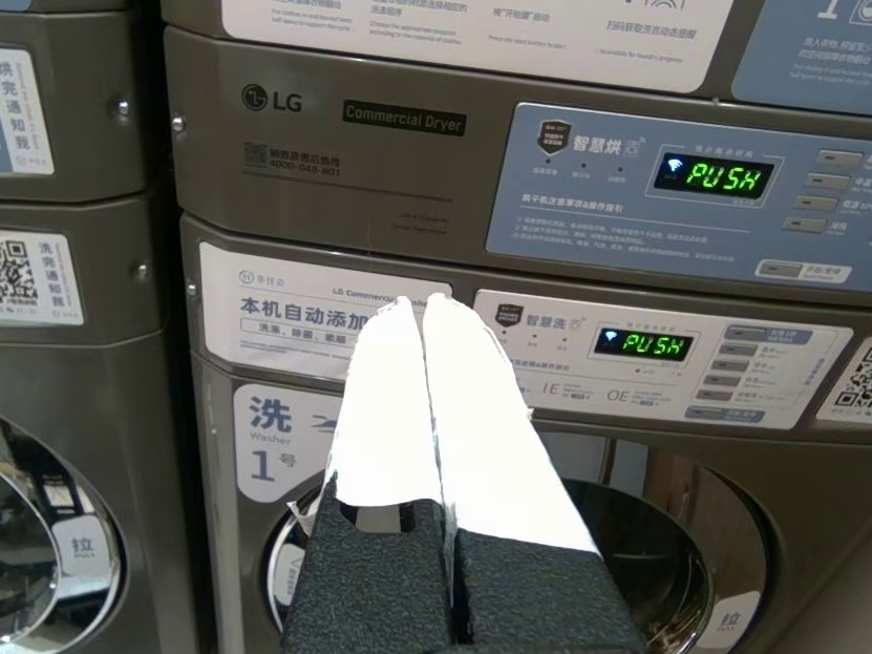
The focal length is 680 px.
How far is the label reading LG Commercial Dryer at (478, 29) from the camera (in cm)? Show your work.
Actual span ≈ 28.3 cm
Opposite edges: (227, 29), (722, 29)
Span in the image = 722 − 227 = 495 px
Distance = focal length × actual span ÷ span in the image = 680 × 28.3 ÷ 495 = 38.9 cm
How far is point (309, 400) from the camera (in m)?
0.576
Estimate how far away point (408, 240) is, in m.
0.474
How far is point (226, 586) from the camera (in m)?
0.775
